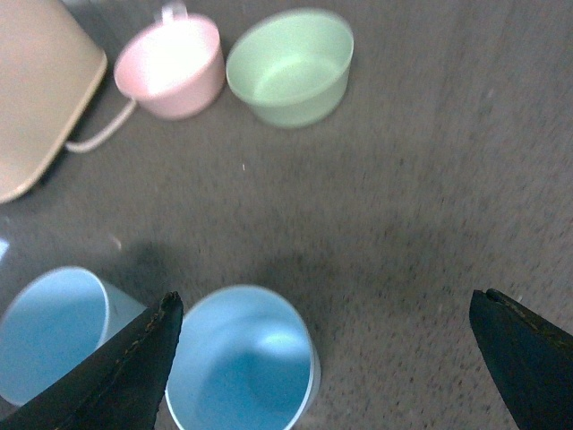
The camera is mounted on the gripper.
**Question:** What's the camera's distance to the spot at pixel (155,177)? Round it.
**Answer:** ~35 centimetres.

**Question:** Work out how far the spot at pixel (155,177) is from the spot at pixel (499,170). Round it.
**Answer:** ~30 centimetres.

**Question:** depth of the spot at pixel (439,34) relative to the spot at pixel (50,289), how much more
Round it.
**Answer:** ~11 centimetres.

**Question:** Compute the depth of the spot at pixel (396,252) in camera coordinates. Round it.
**Answer:** ~26 centimetres.

**Question:** Find the real distance, not the image one, between the spot at pixel (396,252) and the spot at pixel (270,237). Round it.
**Answer:** ~10 centimetres.

**Question:** Give me the depth of the spot at pixel (68,249). Round it.
**Answer:** ~34 centimetres.

